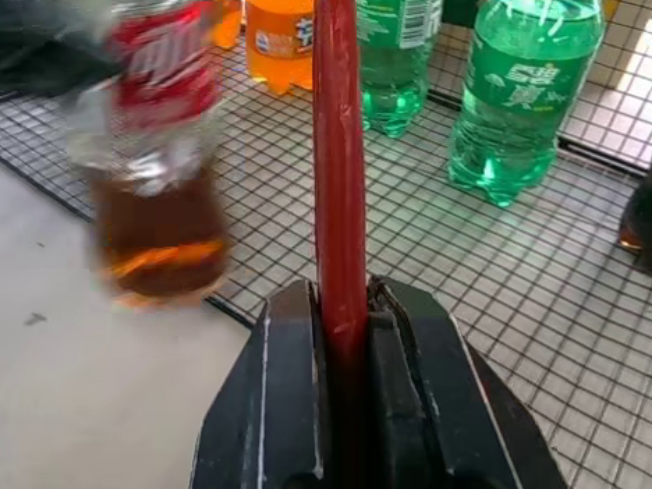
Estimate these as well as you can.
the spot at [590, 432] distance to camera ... 23.3 centimeters
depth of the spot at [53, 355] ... 23.4 centimeters
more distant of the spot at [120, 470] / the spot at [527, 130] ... The spot at [527, 130]
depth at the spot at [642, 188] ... 30.5 centimeters
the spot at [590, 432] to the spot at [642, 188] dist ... 14.2 centimeters
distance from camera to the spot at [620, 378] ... 25.6 centimeters
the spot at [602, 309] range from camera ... 28.7 centimeters
